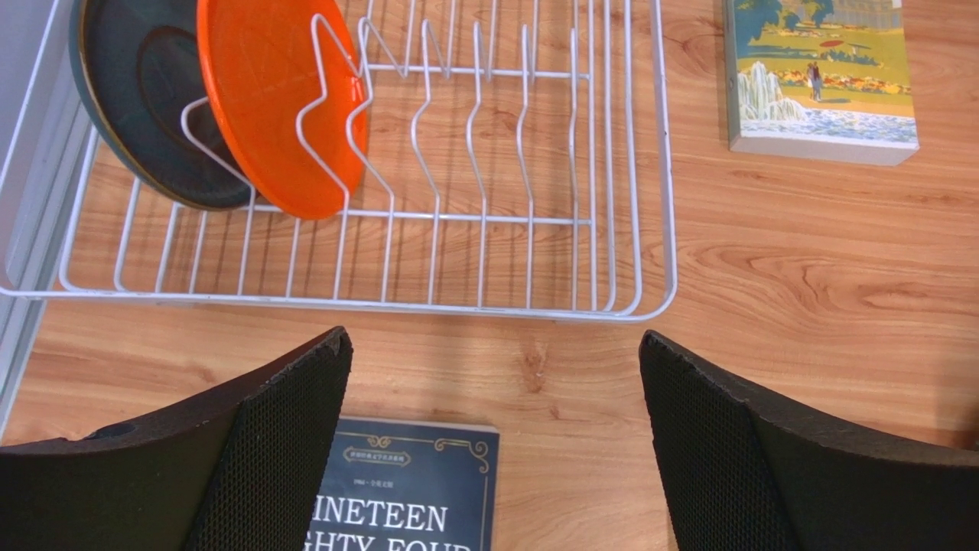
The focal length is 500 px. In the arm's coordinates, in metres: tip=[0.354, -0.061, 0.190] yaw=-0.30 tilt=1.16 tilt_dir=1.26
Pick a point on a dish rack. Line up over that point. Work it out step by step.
Dish rack: pixel (505, 220)
Spot straight below the gripper: (485, 388)
Gap right in the picture ~ 0.011 m
Gap up in the picture ~ 0.109 m
Picture right, in the arm's axes = (cos(yaw), sin(yaw)) = (cos(-0.30), sin(-0.30)) = (0.955, -0.296)
Picture up, in the arm's axes = (-sin(yaw), cos(yaw)) = (0.296, 0.955)
Move = gap right * picture right + gap up * picture up = 0.011 * (0.955, -0.296) + 0.109 * (0.296, 0.955) = (0.043, 0.101) m
New position = tip + move = (0.354, -0.061) + (0.043, 0.101) = (0.397, 0.040) m
Length of the move = sqrt(0.043**2 + 0.101**2) = 0.110 m
Lined up before the move (within 0.02 m)? 0.110 >= 0.02, so no
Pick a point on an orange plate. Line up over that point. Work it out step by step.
Orange plate: pixel (253, 31)
Spot straight below the gripper: (485, 388)
Gap right in the picture ~ -0.121 m
Gap up in the picture ~ 0.164 m
Picture right, in the arm's axes = (cos(yaw), sin(yaw)) = (cos(-0.30), sin(-0.30)) = (0.955, -0.296)
Picture up, in the arm's axes = (-sin(yaw), cos(yaw)) = (0.296, 0.955)
Move = gap right * picture right + gap up * picture up = -0.121 * (0.955, -0.296) + 0.164 * (0.296, 0.955) = (-0.067, 0.192) m
New position = tip + move = (0.354, -0.061) + (-0.067, 0.192) = (0.287, 0.131) m
Length of the move = sqrt((-0.067)**2 + 0.192**2) = 0.203 m
Lined up before the move (within 0.02 m)? 0.203 >= 0.02, so no
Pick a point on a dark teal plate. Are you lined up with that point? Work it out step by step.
Dark teal plate: pixel (134, 35)
Spot straight below the gripper: (485, 388)
Gap right in the picture ~ -0.186 m
Gap up in the picture ~ 0.167 m
Picture right, in the arm's axes = (cos(yaw), sin(yaw)) = (cos(-0.30), sin(-0.30)) = (0.955, -0.296)
Picture up, in the arm's axes = (-sin(yaw), cos(yaw)) = (0.296, 0.955)
Move = gap right * picture right + gap up * picture up = -0.186 * (0.955, -0.296) + 0.167 * (0.296, 0.955) = (-0.128, 0.215) m
New position = tip + move = (0.354, -0.061) + (-0.128, 0.215) = (0.226, 0.154) m
Length of the move = sqrt((-0.128)**2 + 0.215**2) = 0.250 m
Lined up (within 0.02 m)? 0.250 >= 0.02, so no
